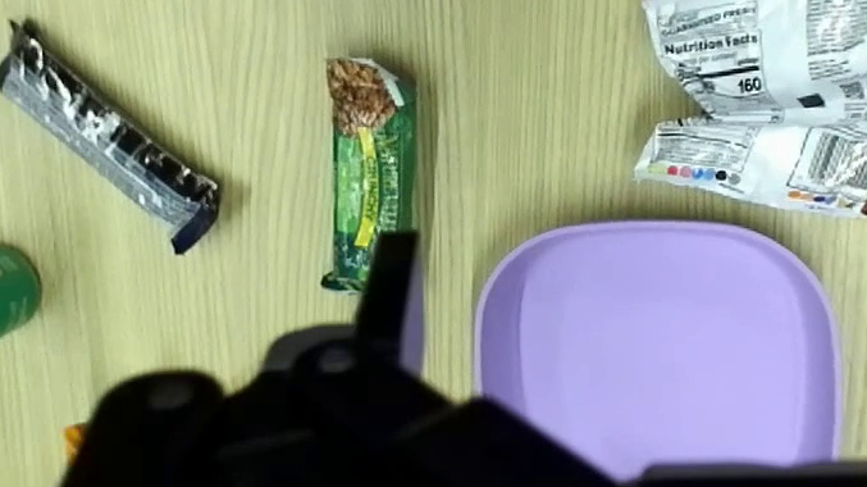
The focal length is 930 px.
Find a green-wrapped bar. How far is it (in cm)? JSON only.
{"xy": [374, 173], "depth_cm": 49.0}
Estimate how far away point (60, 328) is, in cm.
58.1
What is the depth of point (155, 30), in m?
0.523
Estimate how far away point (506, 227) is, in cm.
50.7
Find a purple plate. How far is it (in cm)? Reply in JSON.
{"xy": [658, 349], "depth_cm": 50.3}
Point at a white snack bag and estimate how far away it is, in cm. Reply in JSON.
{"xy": [784, 91], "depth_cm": 43.3}
